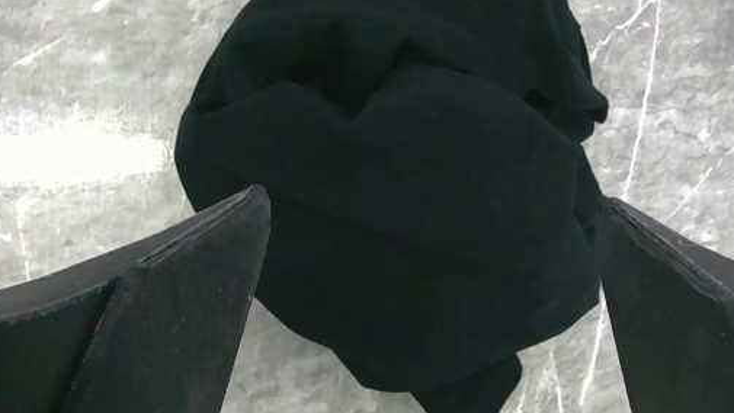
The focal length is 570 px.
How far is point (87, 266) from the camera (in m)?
0.094
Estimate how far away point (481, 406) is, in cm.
34.2
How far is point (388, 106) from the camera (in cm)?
24.4
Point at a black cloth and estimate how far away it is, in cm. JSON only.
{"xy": [407, 99], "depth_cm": 25.2}
